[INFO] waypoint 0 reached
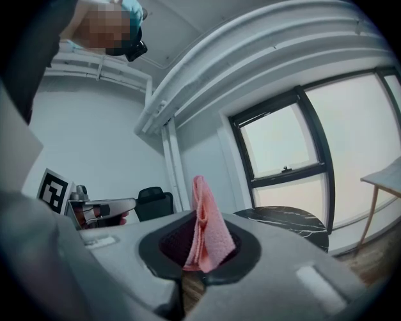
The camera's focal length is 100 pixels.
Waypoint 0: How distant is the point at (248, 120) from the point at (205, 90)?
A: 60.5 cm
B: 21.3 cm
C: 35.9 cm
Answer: A: 60.5 cm
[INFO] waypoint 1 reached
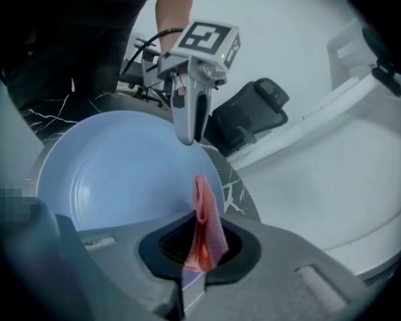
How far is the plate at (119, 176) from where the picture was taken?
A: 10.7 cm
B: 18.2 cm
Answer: A: 10.7 cm
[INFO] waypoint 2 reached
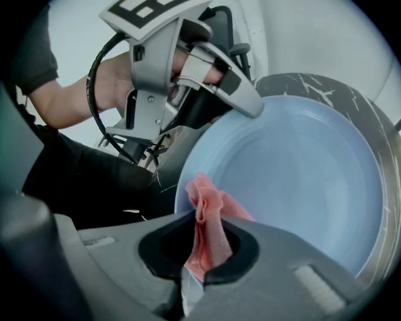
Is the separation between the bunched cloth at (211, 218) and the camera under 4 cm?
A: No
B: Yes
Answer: A: No
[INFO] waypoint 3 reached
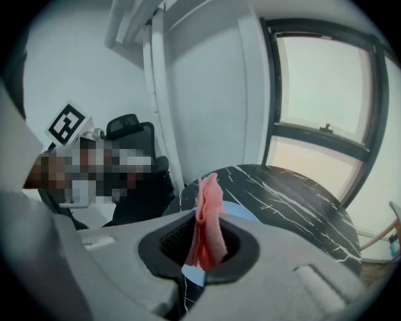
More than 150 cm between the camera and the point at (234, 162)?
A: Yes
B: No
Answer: B: No
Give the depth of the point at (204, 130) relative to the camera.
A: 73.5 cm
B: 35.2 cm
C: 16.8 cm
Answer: A: 73.5 cm
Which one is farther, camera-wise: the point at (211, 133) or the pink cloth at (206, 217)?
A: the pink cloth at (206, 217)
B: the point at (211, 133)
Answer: B: the point at (211, 133)
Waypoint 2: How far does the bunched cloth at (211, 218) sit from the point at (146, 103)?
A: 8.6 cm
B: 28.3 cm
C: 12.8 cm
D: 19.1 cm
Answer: C: 12.8 cm
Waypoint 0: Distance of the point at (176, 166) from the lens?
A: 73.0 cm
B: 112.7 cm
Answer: B: 112.7 cm
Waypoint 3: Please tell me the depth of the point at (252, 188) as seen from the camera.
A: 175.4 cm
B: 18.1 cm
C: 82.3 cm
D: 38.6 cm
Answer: D: 38.6 cm
